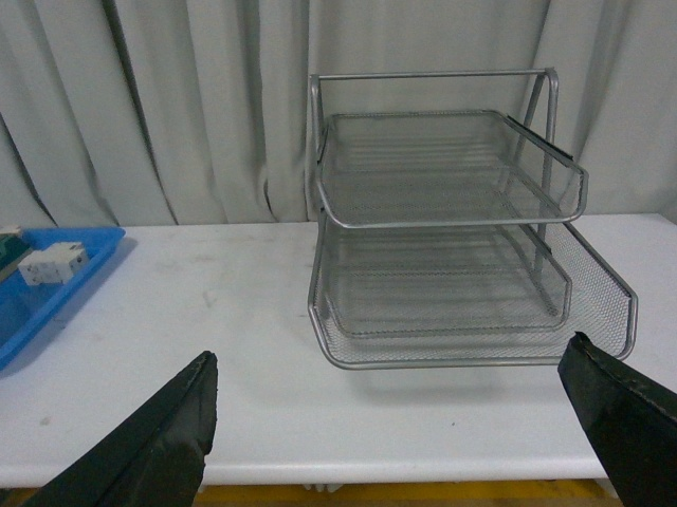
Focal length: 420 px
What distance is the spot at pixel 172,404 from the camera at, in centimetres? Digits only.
7.9

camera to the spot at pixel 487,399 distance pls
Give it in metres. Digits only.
0.415

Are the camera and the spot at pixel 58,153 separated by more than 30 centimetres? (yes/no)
yes

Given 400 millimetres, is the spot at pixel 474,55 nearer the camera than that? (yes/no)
no

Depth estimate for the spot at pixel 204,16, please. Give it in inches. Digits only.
21.8

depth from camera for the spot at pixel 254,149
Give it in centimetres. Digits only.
67.3

